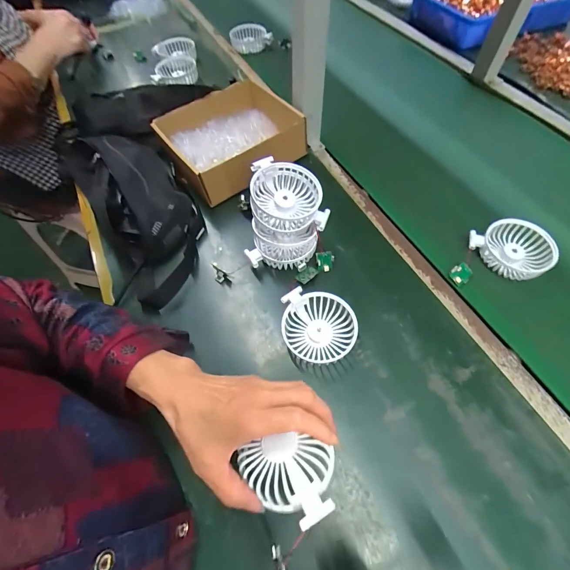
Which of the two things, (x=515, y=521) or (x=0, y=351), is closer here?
(x=0, y=351)

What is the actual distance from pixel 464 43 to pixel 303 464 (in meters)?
0.918

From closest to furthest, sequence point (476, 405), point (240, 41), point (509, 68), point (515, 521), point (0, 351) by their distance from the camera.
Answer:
point (0, 351)
point (515, 521)
point (476, 405)
point (509, 68)
point (240, 41)

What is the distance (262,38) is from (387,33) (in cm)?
29.7

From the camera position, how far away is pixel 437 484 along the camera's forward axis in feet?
1.036

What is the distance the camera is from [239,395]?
280mm

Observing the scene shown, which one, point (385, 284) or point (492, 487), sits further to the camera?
point (385, 284)

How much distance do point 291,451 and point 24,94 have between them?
2.747ft

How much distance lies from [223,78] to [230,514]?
2.895ft

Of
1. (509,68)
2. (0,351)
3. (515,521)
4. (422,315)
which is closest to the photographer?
(0,351)

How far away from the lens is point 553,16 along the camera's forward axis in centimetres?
72.1

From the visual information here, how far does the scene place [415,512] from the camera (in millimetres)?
306

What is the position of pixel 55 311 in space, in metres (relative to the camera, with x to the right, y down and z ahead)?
(-0.232, 0.027, 0.315)

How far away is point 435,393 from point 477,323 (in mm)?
115

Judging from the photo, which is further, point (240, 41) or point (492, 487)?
point (240, 41)

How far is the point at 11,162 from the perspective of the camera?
0.746m

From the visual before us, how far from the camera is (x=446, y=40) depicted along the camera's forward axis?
2.471ft

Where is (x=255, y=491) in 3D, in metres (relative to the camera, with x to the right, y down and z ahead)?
(-0.025, 0.174, 0.264)

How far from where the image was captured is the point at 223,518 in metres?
0.321

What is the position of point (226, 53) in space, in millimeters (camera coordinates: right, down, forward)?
(-148, -579, 783)

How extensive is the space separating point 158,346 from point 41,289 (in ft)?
0.447

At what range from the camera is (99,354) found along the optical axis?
0.305 meters

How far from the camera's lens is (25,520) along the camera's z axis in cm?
19.4
